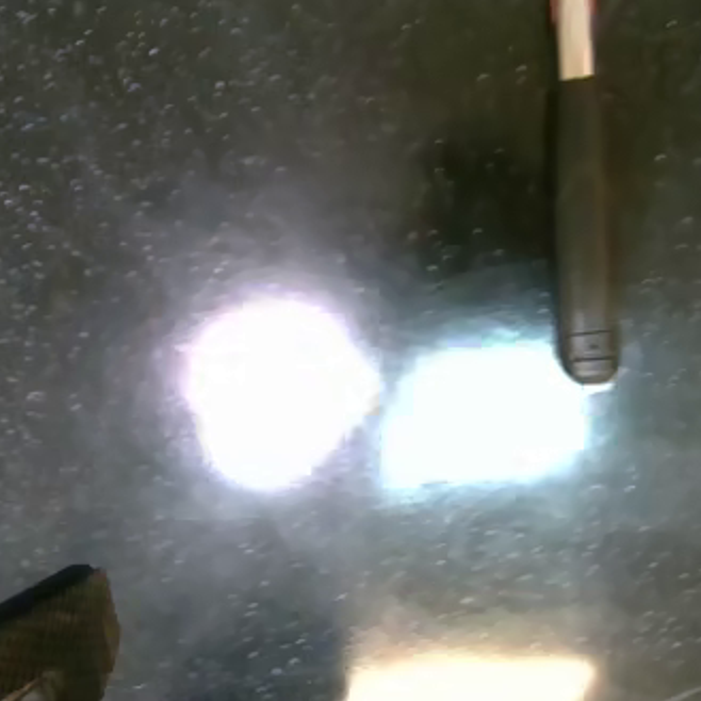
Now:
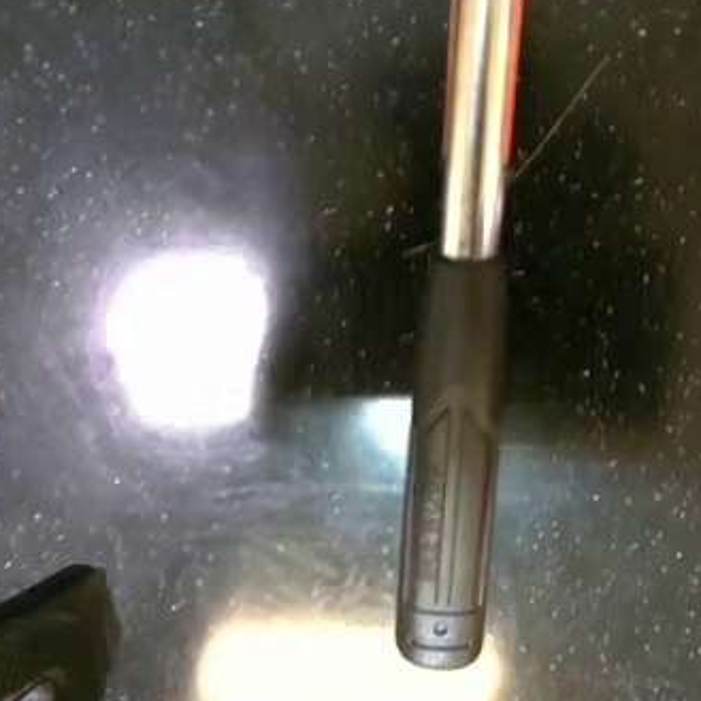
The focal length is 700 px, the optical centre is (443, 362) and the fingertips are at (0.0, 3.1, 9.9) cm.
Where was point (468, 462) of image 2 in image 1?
[596, 217]
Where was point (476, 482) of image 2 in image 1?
[602, 235]
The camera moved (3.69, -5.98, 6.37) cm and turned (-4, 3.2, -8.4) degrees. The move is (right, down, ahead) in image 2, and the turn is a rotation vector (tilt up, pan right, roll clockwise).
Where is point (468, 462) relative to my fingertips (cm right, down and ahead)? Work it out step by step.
Same point in image 1: (596, 217)
Lens distortion: small
With the camera's turn undone = (596, 217) rotated by (4, -3.2, 8.4) degrees = (581, 189)
Disparity in y = 189 - 462 = -273 px
Pixels from centre = 189 - 362 = -173 px
Depth = (focal length * move down - pixels from centre * move ahead) / disparity = (700 * (-5.98) - (-173) * 6.37) / (-273) = (-4186 - (-1102.01)) / (-273) = -3083.99 / (-273) = 11.3 cm
Right of the camera = (x - centre x) * depth / focal length = (468 - 443) * 11.3 / 700 = 0.4 cm
Down from the camera = (y - centre y) * depth / focal length = (462 - 362) * 11.3 / 700 = 1.6 cm
Offset = (right, down, depth) - fingertips = (0.4, 1.6, 11.3) - (0.0, 3.1, 9.9) = (0.4, -1.5, 1.4) cm
Would the fingertips close on that exact spot? no
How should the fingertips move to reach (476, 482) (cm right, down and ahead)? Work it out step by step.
Same point in image 1: (602, 235)
Lens distortion: small
With the camera's turn undone = (602, 235) rotated by (4, -3.2, 8.4) degrees = (584, 208)
Disparity in y = 208 - 482 = -274 px
Pixels from centre = 208 - 362 = -154 px
Depth = (focal length * move down - pixels from centre * move ahead) / disparity = (700 * (-5.98) - (-154) * 6.37) / (-274) = (-4186 - (-980.98)) / (-274) = -3205.02 / (-274) = 11.7 cm
Right of the camera = (x - centre x) * depth / focal length = (476 - 443) * 11.7 / 700 = 0.6 cm
Down from the camera = (y - centre y) * depth / focal length = (482 - 362) * 11.7 / 700 = 2.0 cm
Offset = (right, down, depth) - fingertips = (0.6, 2.0, 11.7) - (0.0, 3.1, 9.9) = (0.6, -1.1, 1.8) cm
Would the fingertips close on that exact spot? no
